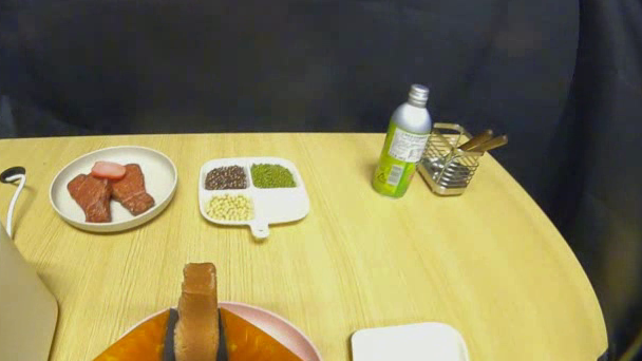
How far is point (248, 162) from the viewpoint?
0.562 metres

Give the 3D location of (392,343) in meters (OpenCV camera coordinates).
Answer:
(0.091, 0.192, 0.328)

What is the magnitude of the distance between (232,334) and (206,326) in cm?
1.1

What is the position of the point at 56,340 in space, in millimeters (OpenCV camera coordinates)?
(-247, 197, 238)

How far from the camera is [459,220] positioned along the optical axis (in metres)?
0.544

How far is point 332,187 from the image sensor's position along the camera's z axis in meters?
0.570

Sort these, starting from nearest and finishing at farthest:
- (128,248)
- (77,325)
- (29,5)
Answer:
1. (77,325)
2. (128,248)
3. (29,5)

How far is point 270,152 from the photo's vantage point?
0.634m

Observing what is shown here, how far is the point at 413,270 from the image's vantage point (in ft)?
1.425

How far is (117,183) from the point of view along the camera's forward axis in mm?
446

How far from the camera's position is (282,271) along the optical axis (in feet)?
1.318

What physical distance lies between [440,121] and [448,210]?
37.2cm

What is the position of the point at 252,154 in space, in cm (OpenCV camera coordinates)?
(-12.3, -5.4, 62.2)

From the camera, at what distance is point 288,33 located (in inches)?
25.21

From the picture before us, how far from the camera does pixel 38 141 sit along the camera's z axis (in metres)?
0.528

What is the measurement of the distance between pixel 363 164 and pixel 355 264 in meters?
0.268

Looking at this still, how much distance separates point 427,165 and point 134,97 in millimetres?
632

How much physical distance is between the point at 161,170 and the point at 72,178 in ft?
0.478

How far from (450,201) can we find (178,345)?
0.563 meters

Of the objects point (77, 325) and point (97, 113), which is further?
point (97, 113)

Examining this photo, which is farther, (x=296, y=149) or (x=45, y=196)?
(x=296, y=149)

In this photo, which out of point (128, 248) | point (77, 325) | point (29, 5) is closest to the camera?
point (77, 325)

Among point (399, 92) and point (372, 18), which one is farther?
point (399, 92)
